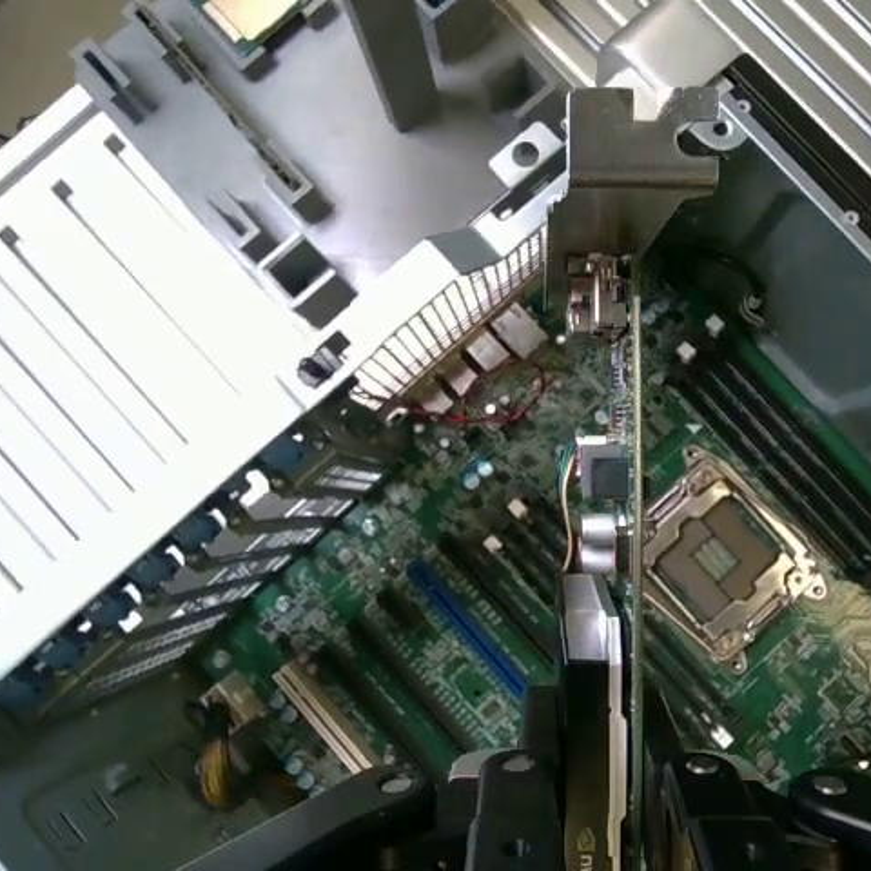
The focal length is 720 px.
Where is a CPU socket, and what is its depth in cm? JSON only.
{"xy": [726, 561], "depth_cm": 36.1}
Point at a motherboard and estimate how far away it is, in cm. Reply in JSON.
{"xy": [819, 630], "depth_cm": 35.9}
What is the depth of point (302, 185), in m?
0.371
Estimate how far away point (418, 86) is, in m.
0.371
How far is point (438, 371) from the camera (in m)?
0.355
